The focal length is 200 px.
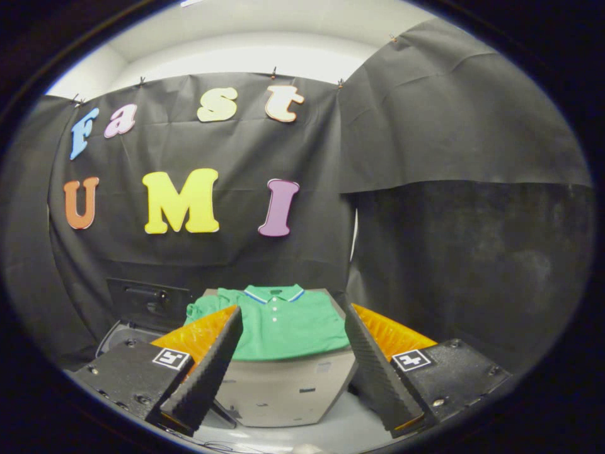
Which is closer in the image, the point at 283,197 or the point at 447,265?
the point at 447,265

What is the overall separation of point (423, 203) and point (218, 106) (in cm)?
97.5

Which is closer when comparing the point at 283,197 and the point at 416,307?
the point at 416,307

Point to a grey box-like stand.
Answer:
(283, 391)

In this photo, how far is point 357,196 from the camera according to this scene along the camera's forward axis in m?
0.876

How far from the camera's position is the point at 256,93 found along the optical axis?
788mm

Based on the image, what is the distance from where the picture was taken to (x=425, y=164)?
16.36 inches

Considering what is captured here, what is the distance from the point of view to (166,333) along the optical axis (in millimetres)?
492

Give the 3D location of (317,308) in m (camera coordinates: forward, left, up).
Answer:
(0.450, -0.038, -0.224)

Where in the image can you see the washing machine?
(132, 328)

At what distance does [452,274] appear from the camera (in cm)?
42.2

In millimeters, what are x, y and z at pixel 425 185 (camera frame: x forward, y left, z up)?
(502, -359, 139)

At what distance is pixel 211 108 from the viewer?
2.400ft

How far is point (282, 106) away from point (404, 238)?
0.846 metres

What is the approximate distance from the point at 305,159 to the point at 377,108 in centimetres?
43.1

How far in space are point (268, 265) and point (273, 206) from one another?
30.8 centimetres

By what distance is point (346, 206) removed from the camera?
0.892m

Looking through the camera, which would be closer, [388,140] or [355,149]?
[388,140]

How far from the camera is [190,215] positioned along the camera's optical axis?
2.581ft

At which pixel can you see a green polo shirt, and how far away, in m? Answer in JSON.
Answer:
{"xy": [283, 321], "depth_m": 0.389}
